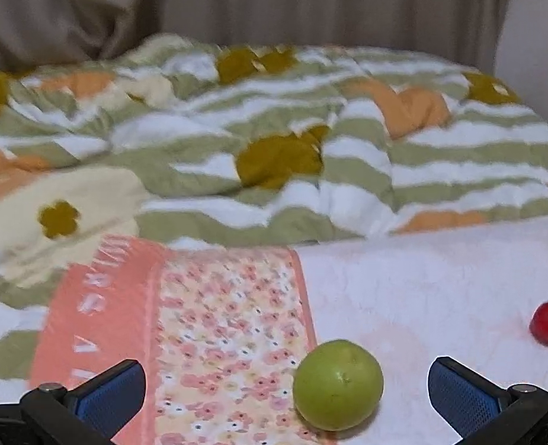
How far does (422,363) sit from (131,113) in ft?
2.494

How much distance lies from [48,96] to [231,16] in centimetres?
66.6

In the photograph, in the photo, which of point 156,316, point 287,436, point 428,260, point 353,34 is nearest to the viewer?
point 287,436

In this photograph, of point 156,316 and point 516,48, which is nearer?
point 156,316

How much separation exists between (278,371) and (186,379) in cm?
5.9

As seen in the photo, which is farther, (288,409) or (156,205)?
(156,205)

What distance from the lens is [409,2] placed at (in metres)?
1.302

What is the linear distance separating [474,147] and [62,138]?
0.827 metres

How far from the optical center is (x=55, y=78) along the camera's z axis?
91.2cm

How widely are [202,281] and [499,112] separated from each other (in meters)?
0.922

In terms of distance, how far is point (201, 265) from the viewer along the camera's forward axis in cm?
34.1

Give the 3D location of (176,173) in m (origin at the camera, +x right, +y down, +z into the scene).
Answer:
(-0.161, -0.083, 0.720)

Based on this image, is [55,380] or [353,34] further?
[353,34]

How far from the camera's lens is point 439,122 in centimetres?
90.5

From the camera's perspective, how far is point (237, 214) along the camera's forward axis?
671mm

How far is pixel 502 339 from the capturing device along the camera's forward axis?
0.940 feet

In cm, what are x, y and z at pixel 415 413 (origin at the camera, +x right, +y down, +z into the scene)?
(8.8, 11.7, 24.7)

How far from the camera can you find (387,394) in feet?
0.845

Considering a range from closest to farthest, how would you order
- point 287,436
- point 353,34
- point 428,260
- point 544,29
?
point 287,436, point 428,260, point 544,29, point 353,34

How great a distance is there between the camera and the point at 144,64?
3.515 ft

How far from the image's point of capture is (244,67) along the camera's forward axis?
1083mm

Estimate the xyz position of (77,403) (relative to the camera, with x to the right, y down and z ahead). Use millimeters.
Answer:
(-50, 45, 98)

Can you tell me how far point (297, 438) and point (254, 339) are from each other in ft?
0.252
